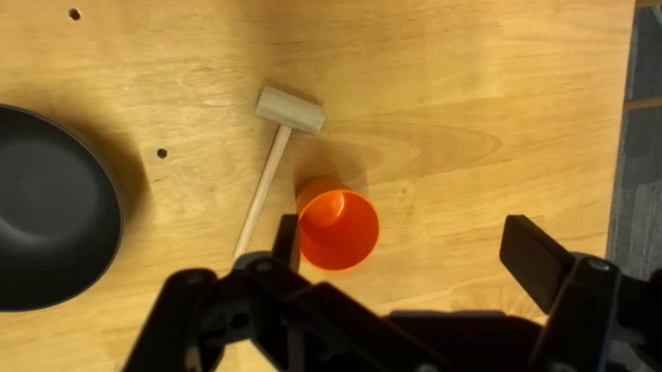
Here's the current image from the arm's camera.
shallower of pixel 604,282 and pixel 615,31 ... pixel 604,282
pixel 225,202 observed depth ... 39.1 cm
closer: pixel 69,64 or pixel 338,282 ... pixel 69,64
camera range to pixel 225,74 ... 35.7 cm
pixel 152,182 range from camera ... 37.2 cm
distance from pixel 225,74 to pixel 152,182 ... 12.7 cm
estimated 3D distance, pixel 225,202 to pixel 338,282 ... 16.0 cm
